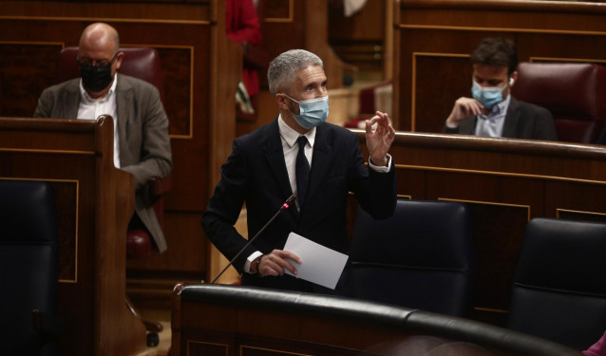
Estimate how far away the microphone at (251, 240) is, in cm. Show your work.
Opposite edges: (295, 195), (213, 283)
True size across the line of sight ≈ 34.6 cm
Size in the image = √((295 − 213)² + (283 − 195)²) = 120 px
Focal length ≈ 3900 px
Distance from the camera = focal length × true size ÷ size in the image = 3900 × 34.6 ÷ 120 = 1124.5 cm
